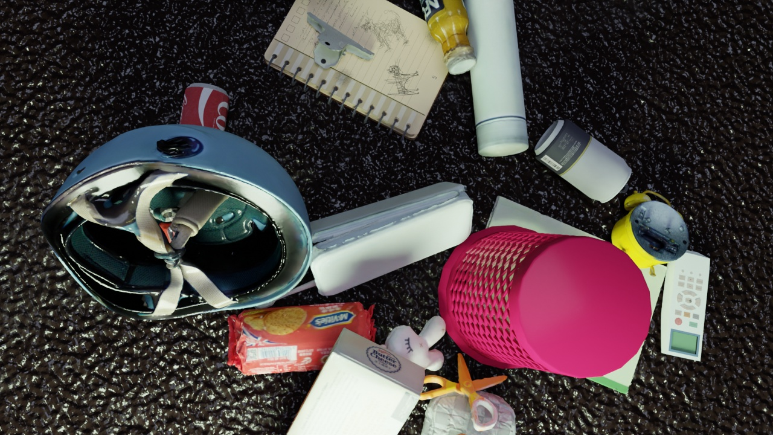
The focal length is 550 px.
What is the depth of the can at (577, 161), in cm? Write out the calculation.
Opposite edges: (544, 133), (622, 189)
Physical size ≈ 12.7 cm
Size in the image = sqrt((622 - 544)^2 + (189 - 133)^2) = 96 px
Distance from the camera = focal length * physical size / size in the image = 550 * 12.7 / 96 = 72.8 cm
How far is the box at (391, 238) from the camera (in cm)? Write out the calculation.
Opposite edges: (310, 264), (472, 214)
Physical size ≈ 20.9 cm
Size in the image = sqrt((472 - 310)^2 + (264 - 214)^2) = 170 px
Distance from the camera = focal length * physical size / size in the image = 550 * 20.9 / 170 = 67.6 cm
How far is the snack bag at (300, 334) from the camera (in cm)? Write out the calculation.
Opposite edges: (228, 344), (375, 332)
Physical size ≈ 17.5 cm
Size in the image = sqrt((375 - 228)^2 + (344 - 332)^2) = 147 px
Distance from the camera = focal length * physical size / size in the image = 550 * 17.5 / 147 = 65.5 cm
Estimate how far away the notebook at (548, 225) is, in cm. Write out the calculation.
Opposite edges: (486, 226), (658, 300)
Physical size ≈ 24.8 cm
Size in the image = sqrt((658 - 486)^2 + (300 - 226)^2) = 187 px
Distance from the camera = focal length * physical size / size in the image = 550 * 24.8 / 187 = 72.9 cm
